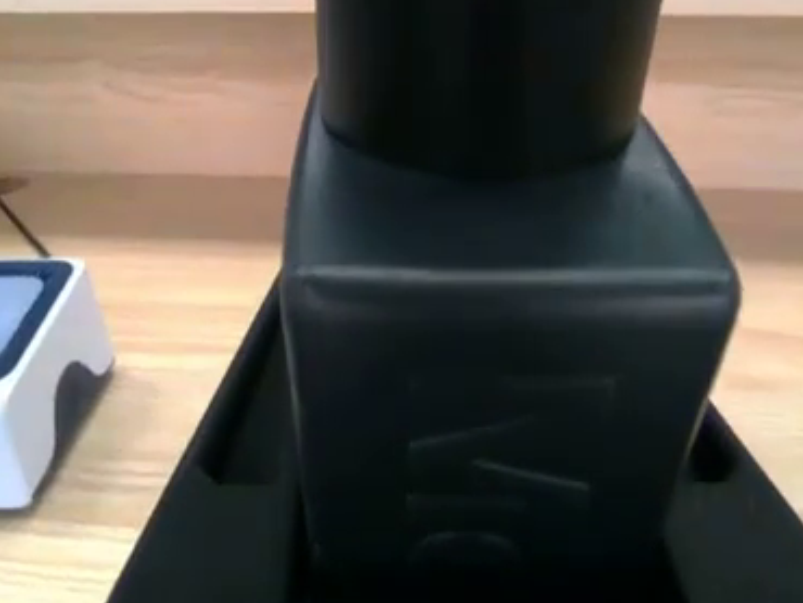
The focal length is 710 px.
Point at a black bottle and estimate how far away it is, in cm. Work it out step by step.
Pixel: (508, 278)
Opposite edges: (283, 260), (730, 260)
Span in pixels = 730 - 283 = 447 px
Actual span: about 3.7 cm
Depth = focal length * actual span / span in pixels = 710 * 3.7 / 447 = 5.9 cm
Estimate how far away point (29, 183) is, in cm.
64.1
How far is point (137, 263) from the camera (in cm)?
50.5
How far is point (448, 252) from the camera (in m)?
0.058
